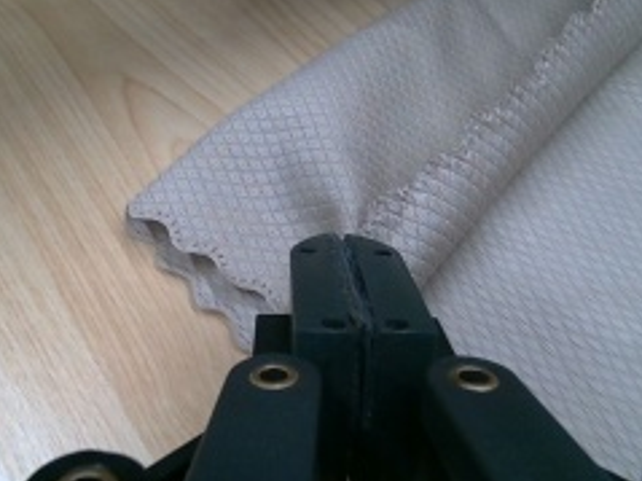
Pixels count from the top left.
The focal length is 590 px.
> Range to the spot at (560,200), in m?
About 0.142 metres from the camera.
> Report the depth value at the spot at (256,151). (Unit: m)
Estimated at 0.133 metres.
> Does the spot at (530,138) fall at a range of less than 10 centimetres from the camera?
No
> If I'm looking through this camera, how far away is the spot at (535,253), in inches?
5.0 inches.
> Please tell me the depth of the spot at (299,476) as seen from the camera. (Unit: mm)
The depth is 55 millimetres.
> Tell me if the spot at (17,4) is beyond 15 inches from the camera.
No
